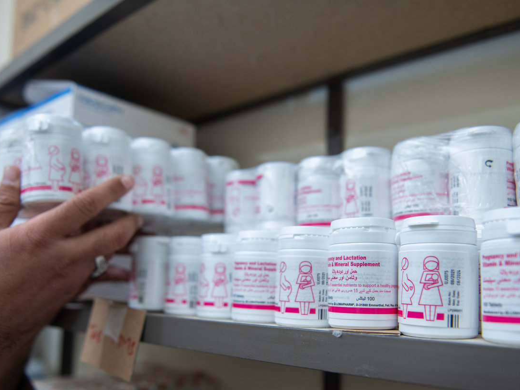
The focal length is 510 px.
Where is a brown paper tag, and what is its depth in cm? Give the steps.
Pixel: (113, 338)
Endpoints: (111, 373), (115, 302)
Size in pixels = √((115 - 111)² + (373 - 302)²) = 71 px
Physical size ≈ 7.4 cm
Distance = focal length · physical size / size in pixels = 510 · 7.4 / 71 = 53.2 cm
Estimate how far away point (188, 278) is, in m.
0.513
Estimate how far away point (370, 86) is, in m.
0.681
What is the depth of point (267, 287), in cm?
44.4
